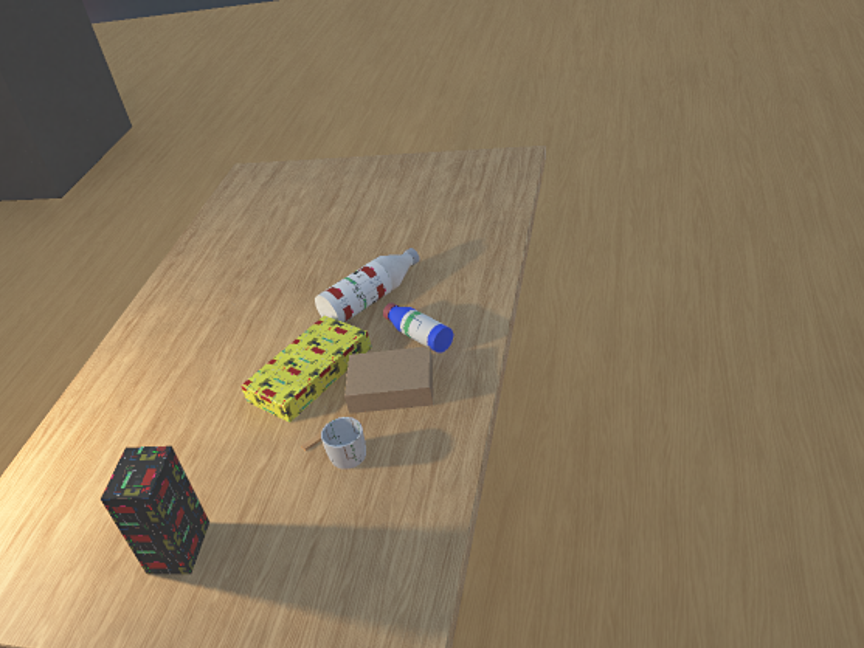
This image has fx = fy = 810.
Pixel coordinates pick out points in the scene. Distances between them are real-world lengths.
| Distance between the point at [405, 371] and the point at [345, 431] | 138 mm |
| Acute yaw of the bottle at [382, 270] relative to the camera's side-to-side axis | 44 degrees |
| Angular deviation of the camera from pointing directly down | 53 degrees |
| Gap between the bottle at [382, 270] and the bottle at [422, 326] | 47 mm |
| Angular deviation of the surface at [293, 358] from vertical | 90 degrees |
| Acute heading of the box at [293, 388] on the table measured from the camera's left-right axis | 54 degrees |
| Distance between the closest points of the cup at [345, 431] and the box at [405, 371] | 59 mm |
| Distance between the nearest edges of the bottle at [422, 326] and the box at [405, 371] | 15 mm |
